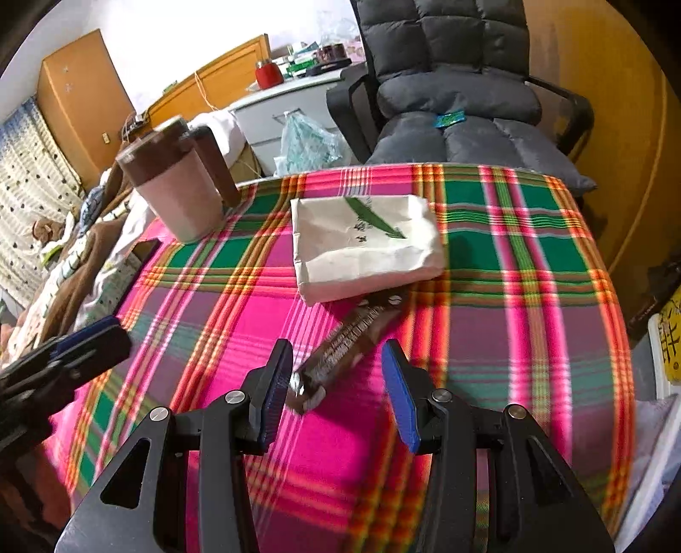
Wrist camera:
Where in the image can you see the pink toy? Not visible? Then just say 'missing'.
missing
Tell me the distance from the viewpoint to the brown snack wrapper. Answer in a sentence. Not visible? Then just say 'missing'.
The distance from the camera to the brown snack wrapper comes out to 0.136m.
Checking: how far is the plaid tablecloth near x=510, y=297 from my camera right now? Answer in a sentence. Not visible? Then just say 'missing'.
The distance from the camera to the plaid tablecloth near x=510, y=297 is 0.136m.
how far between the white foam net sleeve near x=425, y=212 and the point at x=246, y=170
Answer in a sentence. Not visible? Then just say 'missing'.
missing
